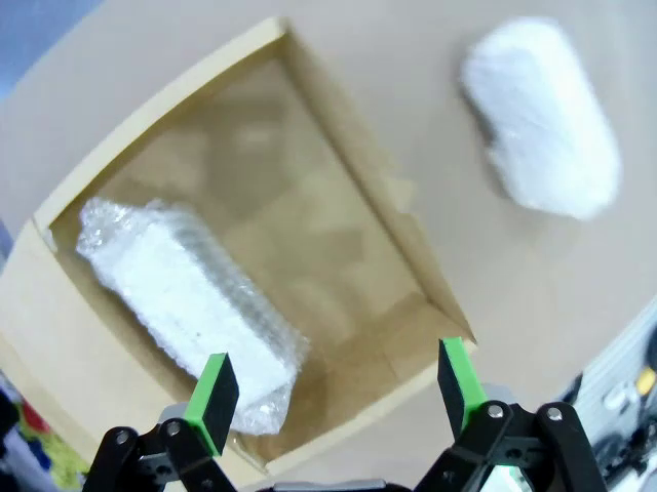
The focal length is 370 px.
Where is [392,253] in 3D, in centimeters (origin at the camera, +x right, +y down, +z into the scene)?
(4.8, 0.1, 30.2)

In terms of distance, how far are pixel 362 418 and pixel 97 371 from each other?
0.185m

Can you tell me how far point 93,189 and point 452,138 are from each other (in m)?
0.268

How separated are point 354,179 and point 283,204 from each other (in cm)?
5.7

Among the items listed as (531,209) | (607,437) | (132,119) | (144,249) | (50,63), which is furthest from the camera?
(607,437)

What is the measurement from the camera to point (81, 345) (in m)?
0.200

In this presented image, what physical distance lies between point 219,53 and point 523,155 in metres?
0.209

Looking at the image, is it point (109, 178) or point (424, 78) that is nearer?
point (109, 178)

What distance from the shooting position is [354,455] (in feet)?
1.172

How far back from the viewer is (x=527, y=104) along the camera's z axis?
213mm

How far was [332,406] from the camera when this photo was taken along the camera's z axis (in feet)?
0.858

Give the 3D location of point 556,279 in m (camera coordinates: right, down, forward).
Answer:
(0.231, 0.028, 0.340)

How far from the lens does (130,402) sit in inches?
8.50

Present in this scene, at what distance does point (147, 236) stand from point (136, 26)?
0.178 m

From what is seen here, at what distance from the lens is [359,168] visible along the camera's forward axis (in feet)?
0.820

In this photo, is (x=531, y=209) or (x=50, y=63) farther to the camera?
(x=531, y=209)

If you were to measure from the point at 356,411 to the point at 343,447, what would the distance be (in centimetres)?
14.7

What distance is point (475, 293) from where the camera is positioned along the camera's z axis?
0.327m

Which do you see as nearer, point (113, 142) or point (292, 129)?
point (113, 142)

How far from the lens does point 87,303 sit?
190mm

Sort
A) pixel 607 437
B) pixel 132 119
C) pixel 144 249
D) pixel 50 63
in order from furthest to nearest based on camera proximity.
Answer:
pixel 607 437 > pixel 50 63 > pixel 144 249 > pixel 132 119

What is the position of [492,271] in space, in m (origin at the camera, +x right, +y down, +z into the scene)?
(0.146, 0.017, 0.324)

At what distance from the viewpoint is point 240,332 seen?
0.728 ft
